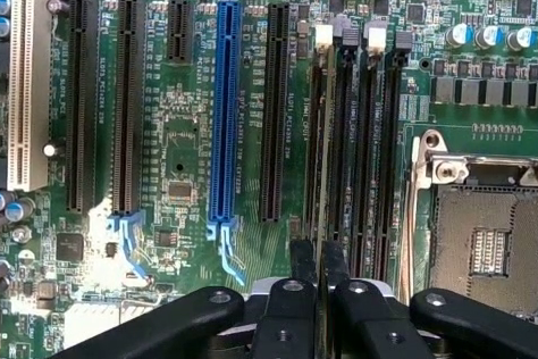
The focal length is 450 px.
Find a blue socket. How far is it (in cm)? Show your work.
Location: (221, 113)
Edge pixels: (223, 1), (225, 270)
Span in pixels = √((225 − 223)² + (270 − 1)²) = 269 px
Physical span ≈ 10.7 cm
Depth = focal length × physical span / span in pixels = 450 × 10.7 / 269 = 17.9 cm
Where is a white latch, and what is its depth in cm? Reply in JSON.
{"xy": [322, 40], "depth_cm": 17.0}
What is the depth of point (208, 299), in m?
0.099
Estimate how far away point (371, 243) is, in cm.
18.9
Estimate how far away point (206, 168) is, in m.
0.191
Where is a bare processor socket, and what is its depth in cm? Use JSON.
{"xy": [489, 241], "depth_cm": 19.1}
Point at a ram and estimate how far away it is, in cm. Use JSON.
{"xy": [322, 147], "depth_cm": 18.3}
